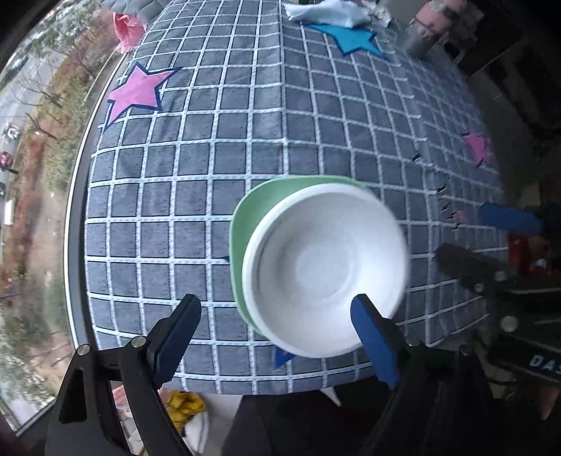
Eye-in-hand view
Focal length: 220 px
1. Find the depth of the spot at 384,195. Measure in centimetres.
25.8
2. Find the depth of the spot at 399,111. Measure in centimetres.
26.9
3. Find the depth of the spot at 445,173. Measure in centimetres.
26.8
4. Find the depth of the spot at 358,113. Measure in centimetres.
26.3
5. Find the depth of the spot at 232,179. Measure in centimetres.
22.4
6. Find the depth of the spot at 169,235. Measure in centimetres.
21.3
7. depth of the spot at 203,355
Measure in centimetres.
20.9
